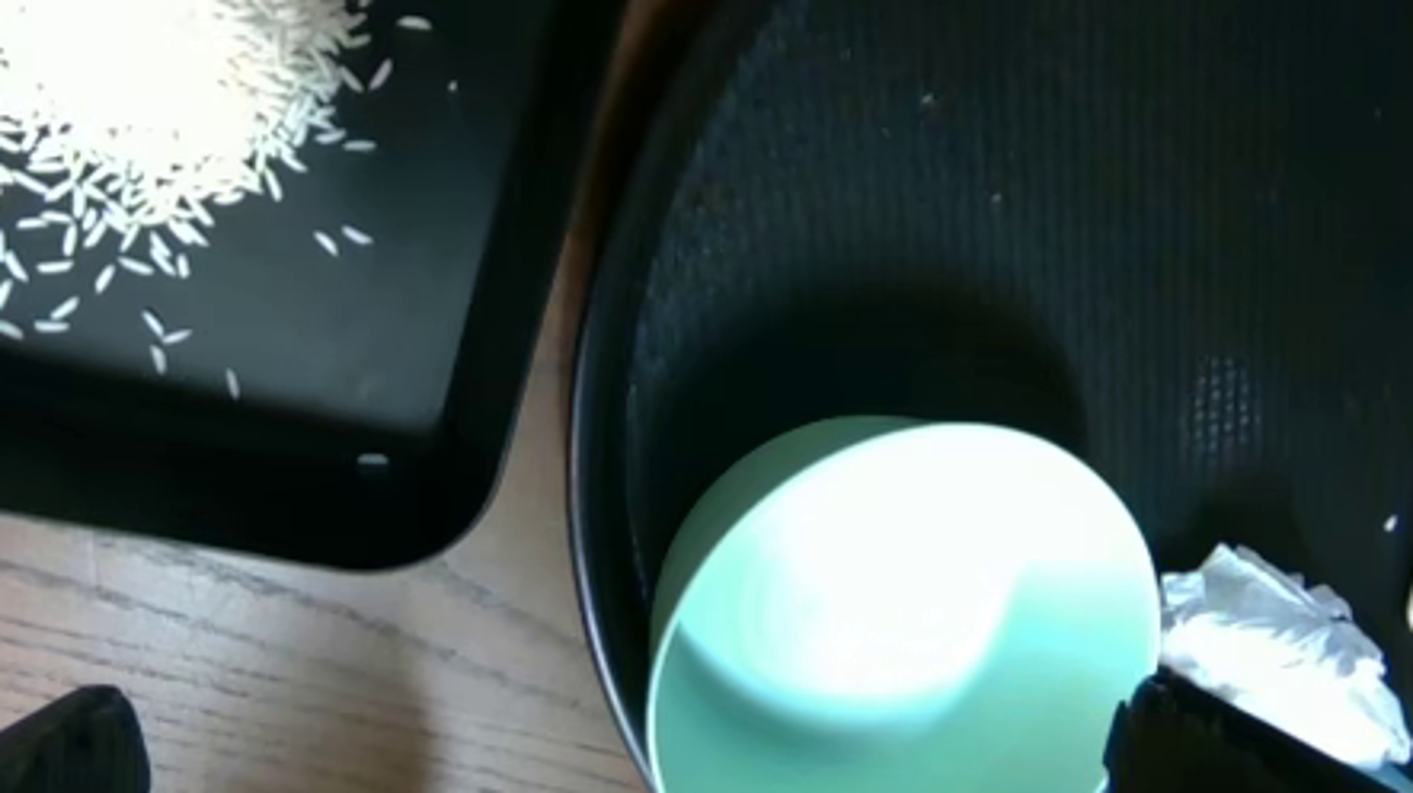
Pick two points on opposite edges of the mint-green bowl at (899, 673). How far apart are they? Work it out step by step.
True size ~ 11.4 cm
Edge pixels: (653, 671), (1149, 671)
Size in pixels = 1149 - 653 = 496 px
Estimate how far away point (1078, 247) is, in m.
0.26
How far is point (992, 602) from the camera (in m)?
0.27
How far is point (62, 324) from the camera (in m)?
0.22
